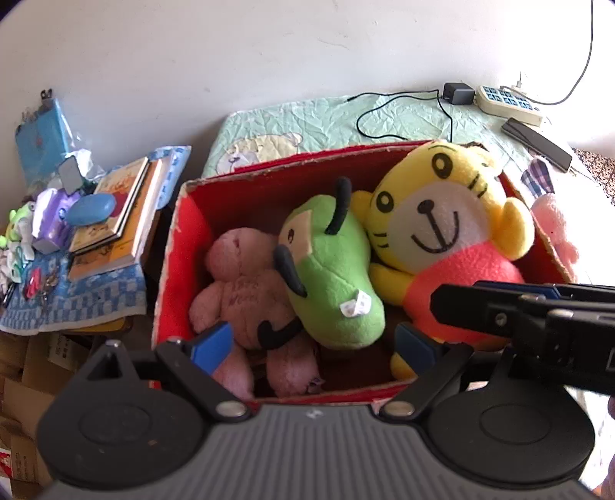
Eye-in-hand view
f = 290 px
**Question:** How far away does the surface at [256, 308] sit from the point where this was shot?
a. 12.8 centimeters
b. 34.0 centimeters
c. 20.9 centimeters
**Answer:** c

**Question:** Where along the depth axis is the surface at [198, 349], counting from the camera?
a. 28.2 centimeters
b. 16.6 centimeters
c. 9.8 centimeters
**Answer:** c

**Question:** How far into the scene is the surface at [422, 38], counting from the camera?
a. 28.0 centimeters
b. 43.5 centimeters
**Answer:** b

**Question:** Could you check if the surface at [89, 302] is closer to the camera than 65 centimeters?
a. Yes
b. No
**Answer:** a

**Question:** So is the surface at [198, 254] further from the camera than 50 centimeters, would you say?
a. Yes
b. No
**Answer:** b

